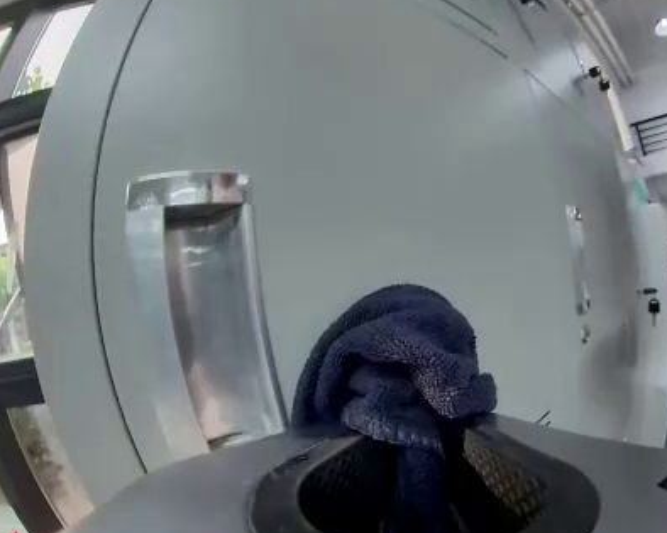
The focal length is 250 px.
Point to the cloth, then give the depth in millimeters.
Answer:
(396, 378), 84 millimeters

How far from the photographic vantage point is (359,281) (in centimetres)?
10.4

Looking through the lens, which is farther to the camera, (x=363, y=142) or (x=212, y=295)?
(x=363, y=142)

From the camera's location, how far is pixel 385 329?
0.295 feet

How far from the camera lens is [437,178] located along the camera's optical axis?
122 millimetres

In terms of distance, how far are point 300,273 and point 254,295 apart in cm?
1.8

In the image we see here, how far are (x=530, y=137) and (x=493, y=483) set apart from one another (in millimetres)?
241

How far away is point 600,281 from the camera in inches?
7.57

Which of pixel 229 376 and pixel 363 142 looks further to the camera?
pixel 363 142

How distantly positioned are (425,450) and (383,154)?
124 mm

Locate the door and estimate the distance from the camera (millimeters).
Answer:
[371, 107], 113 millimeters

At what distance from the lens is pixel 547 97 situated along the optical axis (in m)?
0.190

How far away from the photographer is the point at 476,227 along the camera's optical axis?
0.128 m

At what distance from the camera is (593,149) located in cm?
23.2

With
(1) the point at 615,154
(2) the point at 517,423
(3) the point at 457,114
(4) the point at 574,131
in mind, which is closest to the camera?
(2) the point at 517,423

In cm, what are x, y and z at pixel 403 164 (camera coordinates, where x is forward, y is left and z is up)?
(11.6, -3.2, 4.9)

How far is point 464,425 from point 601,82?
2.126ft

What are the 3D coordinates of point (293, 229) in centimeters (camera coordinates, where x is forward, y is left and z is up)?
(9.8, 1.5, 1.4)

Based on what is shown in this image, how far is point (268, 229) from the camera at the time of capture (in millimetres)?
95
